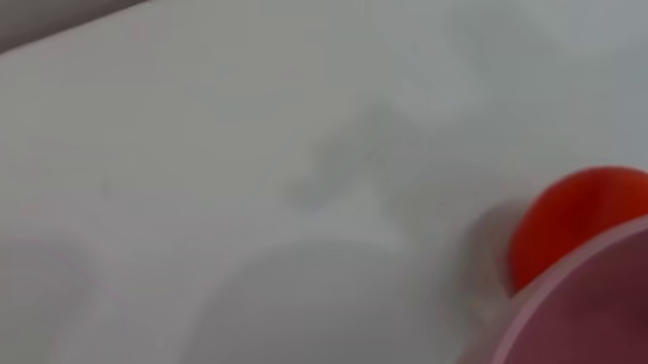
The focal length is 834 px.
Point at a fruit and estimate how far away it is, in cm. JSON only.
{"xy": [580, 221], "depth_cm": 33.6}
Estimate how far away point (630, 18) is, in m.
0.47
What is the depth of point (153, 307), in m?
0.32
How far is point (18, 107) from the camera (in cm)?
36.2
